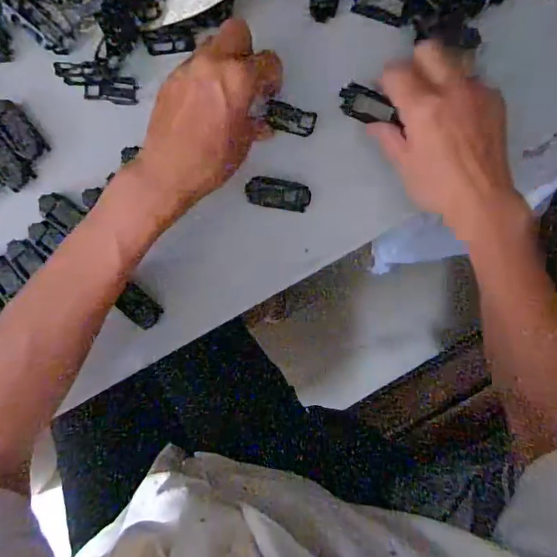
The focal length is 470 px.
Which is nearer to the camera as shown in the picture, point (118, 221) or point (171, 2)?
point (118, 221)

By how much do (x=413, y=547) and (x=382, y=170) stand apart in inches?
10.63

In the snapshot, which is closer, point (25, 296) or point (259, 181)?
point (25, 296)

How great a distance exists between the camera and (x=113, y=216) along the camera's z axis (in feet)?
0.95

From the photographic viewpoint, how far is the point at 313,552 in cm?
29.0

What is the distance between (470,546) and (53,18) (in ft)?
1.55

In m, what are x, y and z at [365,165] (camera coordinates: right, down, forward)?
(0.070, -0.091, 0.380)

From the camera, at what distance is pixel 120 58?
35.9 cm

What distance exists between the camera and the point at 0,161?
0.36 metres

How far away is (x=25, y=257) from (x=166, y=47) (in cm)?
19.6

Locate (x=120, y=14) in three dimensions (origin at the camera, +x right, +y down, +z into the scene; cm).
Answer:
(-11.7, -19.6, 34.9)

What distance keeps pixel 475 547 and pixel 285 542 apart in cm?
12.3

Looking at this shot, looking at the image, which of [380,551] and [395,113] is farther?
[395,113]

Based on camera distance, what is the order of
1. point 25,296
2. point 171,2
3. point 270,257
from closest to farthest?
point 25,296 → point 171,2 → point 270,257

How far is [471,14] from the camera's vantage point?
35.9cm

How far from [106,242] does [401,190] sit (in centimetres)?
22.7

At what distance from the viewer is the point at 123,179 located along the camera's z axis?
29.4 centimetres

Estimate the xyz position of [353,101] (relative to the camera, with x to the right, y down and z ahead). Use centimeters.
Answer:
(5.8, -13.7, 36.6)

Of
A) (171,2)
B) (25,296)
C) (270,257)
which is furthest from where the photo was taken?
(270,257)

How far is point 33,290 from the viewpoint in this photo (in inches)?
11.26

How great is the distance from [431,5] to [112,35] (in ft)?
0.79

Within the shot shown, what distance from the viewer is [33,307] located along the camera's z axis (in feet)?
0.92

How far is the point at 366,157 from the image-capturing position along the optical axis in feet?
1.24
